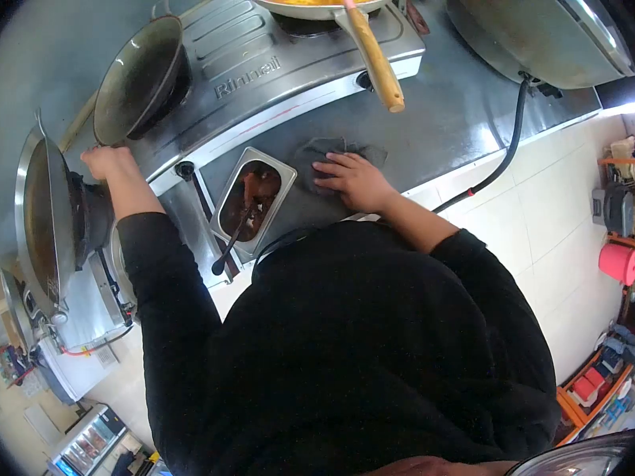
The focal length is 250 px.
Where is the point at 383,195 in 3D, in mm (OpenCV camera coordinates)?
(115, -73, 410)

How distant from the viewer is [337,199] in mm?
473

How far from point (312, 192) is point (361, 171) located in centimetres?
10.8

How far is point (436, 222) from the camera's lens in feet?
1.282

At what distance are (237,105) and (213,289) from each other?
0.420 metres

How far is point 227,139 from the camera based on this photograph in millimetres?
442

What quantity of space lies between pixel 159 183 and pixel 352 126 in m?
0.446

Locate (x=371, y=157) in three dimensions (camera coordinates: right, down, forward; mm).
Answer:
(110, -163, 475)

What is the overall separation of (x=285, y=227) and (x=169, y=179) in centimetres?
30.3

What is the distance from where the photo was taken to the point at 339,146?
48.0cm

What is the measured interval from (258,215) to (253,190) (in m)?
0.071

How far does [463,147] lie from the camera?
1.511ft

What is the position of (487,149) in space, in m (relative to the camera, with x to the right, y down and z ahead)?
(0.405, -0.210, 0.451)

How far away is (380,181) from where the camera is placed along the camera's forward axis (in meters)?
0.426

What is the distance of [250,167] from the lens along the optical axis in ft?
1.556

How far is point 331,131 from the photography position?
47.9 centimetres

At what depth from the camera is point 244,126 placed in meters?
0.419
